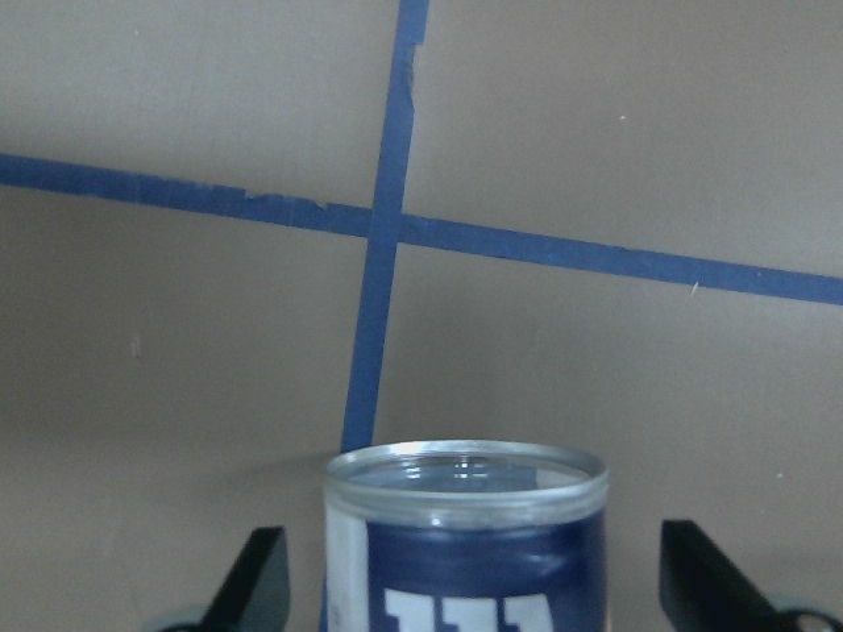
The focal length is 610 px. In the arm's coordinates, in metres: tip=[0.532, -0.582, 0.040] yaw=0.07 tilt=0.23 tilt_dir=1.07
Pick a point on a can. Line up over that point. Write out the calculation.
Can: pixel (493, 569)
Going straight down, the gripper lands at: (446, 505)
Offset right in the image ~ 0.011 m
Offset up in the image ~ -0.016 m
Image right, in the arm's axes = (cos(yaw), sin(yaw)) = (cos(0.07), sin(0.07)) = (0.998, 0.070)
Image up, in the arm's axes = (-sin(yaw), cos(yaw)) = (-0.070, 0.998)
Move = offset right * image right + offset up * image up = 0.011 * (0.998, 0.070) + (-0.016) * (-0.070, 0.998) = (0.012, -0.015) m
Target = tip + move = (0.532, -0.582) + (0.012, -0.015) = (0.544, -0.597) m
Distance to move = sqrt(0.012**2 + (-0.015)**2) = 0.019 m
Lined up already (within 0.02 m)? 0.019 < 0.02, so yes
